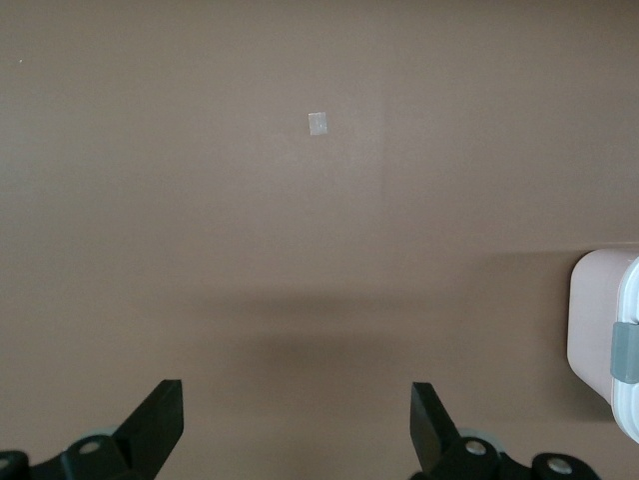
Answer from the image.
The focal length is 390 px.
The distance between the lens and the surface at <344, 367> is five hundred seventy-seven millimetres.
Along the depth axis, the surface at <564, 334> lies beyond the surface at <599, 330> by eighty-six millimetres.
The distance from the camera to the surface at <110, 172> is five hundred forty-five millimetres.
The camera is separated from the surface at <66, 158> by five hundred forty-four millimetres.
